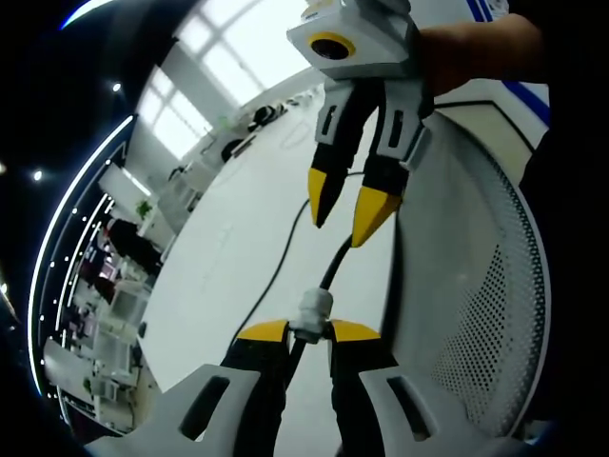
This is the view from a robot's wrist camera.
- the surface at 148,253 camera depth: 2.18 meters.
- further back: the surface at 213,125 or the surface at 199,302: The surface at 213,125.
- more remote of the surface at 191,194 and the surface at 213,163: The surface at 191,194.
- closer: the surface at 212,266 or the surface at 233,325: The surface at 233,325.
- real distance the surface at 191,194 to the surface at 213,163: 1.60 meters.
